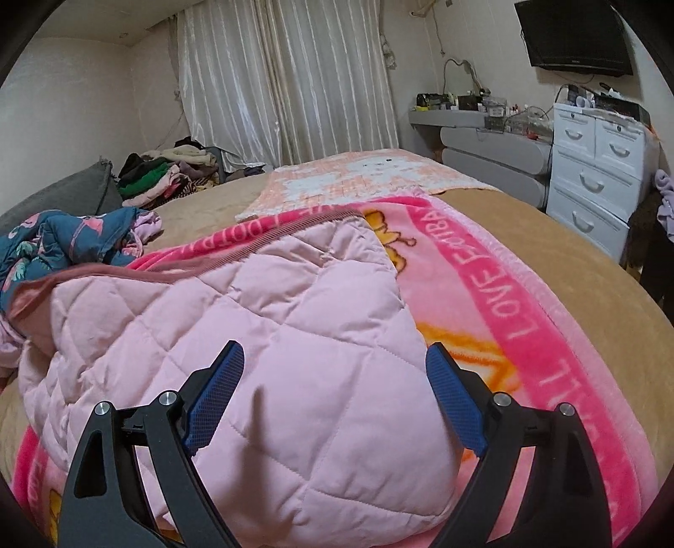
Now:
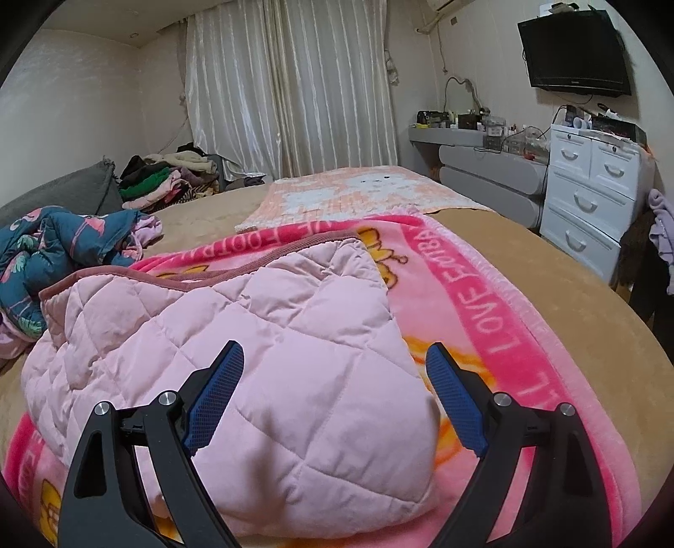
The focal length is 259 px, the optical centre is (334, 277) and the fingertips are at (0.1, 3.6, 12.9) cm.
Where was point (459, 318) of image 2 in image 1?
[474, 302]
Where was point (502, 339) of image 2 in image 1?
[519, 324]
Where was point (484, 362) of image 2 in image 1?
[502, 349]
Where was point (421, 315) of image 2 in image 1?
[434, 299]
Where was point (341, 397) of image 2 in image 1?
[349, 407]
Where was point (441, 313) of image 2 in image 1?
[454, 297]
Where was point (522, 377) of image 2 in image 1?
[542, 365]
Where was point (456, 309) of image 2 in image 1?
[470, 292]
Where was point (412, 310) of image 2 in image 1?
[424, 295]
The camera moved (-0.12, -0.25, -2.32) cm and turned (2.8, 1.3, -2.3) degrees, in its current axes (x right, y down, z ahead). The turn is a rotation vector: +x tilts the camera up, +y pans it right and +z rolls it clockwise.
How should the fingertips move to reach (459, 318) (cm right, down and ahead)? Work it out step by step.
In image 1: (474, 302)
Lens distortion: too large to triangulate
Depth by eye ≈ 31.6 cm
Right of the camera ≈ 16.8 cm
Down from the camera ≈ 5.5 cm
Offset = (right, down, depth) − fingertips = (16.8, 5.5, 31.6) − (0.1, 3.6, 12.9) = (16.7, 1.9, 18.7) cm
Would the fingertips close on that exact spot? no
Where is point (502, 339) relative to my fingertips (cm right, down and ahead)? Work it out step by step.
In image 1: (519, 324)
Lens distortion: too large to triangulate
Depth by eye ≈ 26.6 cm
Right of the camera ≈ 20.8 cm
Down from the camera ≈ 7.7 cm
Offset = (right, down, depth) − fingertips = (20.8, 7.7, 26.6) − (0.1, 3.6, 12.9) = (20.7, 4.1, 13.7) cm
Would the fingertips close on that exact spot? no
